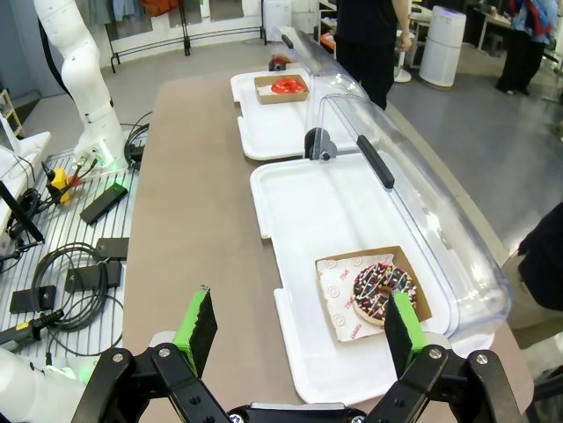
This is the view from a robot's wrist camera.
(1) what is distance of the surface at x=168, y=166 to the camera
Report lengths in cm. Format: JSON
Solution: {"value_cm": 68.4}
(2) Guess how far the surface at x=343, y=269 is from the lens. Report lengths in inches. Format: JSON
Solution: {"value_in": 18.6}
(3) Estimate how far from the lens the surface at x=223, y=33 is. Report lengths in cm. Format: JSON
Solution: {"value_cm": 375.3}
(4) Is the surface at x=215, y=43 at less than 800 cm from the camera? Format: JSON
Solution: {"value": true}
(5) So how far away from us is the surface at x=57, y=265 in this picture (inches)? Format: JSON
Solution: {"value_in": 26.1}
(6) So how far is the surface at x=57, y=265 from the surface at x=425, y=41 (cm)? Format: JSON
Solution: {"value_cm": 366.5}
